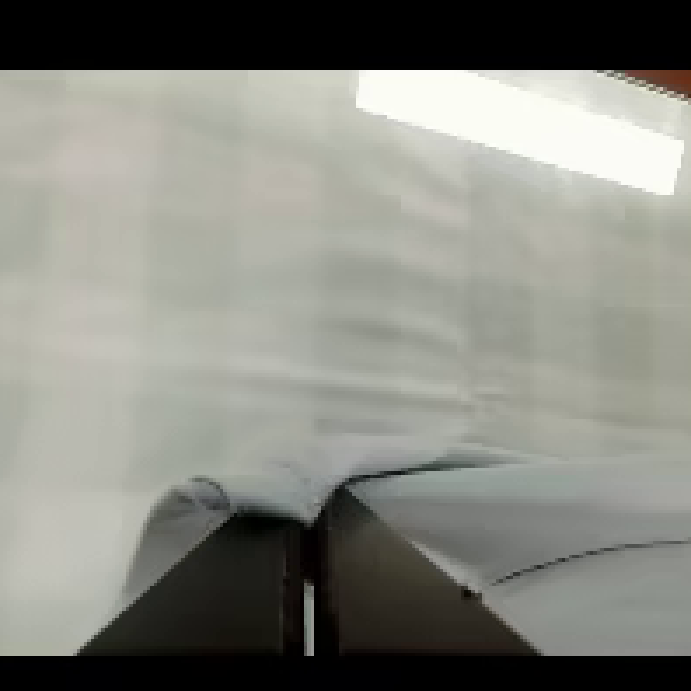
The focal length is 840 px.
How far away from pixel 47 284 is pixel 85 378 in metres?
0.04

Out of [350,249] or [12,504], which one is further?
[350,249]

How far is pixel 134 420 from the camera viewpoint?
32.5 centimetres

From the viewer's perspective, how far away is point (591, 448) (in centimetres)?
41.7

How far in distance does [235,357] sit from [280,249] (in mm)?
54

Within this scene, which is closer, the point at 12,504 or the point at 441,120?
the point at 12,504

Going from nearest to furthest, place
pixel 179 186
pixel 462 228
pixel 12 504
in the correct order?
1. pixel 12 504
2. pixel 179 186
3. pixel 462 228

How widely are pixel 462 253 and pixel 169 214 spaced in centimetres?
14.3

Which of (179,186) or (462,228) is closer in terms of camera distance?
(179,186)

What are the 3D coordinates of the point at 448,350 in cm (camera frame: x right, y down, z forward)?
(4.8, 0.3, 39.4)

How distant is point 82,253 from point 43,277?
0.02 m

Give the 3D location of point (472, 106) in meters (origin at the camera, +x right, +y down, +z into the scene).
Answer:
(0.064, -0.120, 0.429)

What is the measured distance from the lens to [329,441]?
345 millimetres

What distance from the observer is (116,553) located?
0.31 meters

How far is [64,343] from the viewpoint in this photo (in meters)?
0.32

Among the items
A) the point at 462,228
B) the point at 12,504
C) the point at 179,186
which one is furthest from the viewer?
the point at 462,228

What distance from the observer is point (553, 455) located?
0.41 m

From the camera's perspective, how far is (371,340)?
0.38 m

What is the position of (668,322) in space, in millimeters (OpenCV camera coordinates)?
(173, -12, 455)

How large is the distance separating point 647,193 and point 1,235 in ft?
1.10

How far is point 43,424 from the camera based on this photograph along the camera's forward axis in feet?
1.02

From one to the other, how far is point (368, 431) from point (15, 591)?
0.513ft

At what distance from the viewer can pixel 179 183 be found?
0.35 meters
